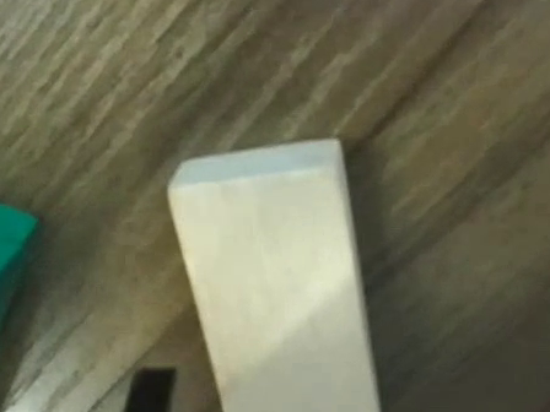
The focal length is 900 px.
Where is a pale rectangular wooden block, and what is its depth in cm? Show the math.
Position in the image: (284, 320)
Edge pixels: (200, 325), (364, 301)
Size in the image = √((364 - 200)² + (325 - 301)²) = 166 px
True size ≈ 2.8 cm
Depth = focal length × true size / size in the image = 900 × 2.8 / 166 = 15.2 cm
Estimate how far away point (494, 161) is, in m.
0.155
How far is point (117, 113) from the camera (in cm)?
15.6
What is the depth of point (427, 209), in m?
0.160
